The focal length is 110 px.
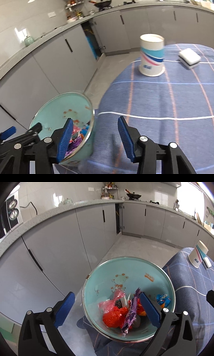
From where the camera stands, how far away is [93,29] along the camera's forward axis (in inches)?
60.16

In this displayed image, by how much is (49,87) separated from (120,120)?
2.470 ft

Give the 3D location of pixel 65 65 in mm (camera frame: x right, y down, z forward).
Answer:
(-367, -198, 880)

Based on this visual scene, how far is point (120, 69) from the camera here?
1.422 metres

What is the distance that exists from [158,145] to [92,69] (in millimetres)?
1335

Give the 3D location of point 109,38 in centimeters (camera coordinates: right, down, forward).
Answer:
(5.5, -77.1, 158.8)

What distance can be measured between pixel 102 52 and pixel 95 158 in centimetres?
181.8

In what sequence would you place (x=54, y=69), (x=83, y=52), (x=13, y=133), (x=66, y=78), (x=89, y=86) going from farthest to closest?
(x=89, y=86) → (x=83, y=52) → (x=66, y=78) → (x=54, y=69) → (x=13, y=133)

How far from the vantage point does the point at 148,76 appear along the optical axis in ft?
0.802

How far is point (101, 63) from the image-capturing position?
5.420 ft

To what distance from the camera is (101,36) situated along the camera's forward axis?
5.211ft

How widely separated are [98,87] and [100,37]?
2.893 ft

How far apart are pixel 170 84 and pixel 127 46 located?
1558 millimetres

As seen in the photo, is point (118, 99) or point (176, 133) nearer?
point (176, 133)

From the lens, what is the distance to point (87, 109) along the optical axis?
320 mm

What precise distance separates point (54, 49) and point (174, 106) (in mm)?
875

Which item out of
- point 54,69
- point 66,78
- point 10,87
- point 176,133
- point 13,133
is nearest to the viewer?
point 176,133

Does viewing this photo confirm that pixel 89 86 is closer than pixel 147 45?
No

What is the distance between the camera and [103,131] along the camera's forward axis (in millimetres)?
160

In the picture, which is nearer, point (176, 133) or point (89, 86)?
point (176, 133)

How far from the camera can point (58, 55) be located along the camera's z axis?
2.633 feet

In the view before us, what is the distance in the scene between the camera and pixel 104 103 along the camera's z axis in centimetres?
21.9

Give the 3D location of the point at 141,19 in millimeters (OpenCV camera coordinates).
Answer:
(518, -967, 1246)
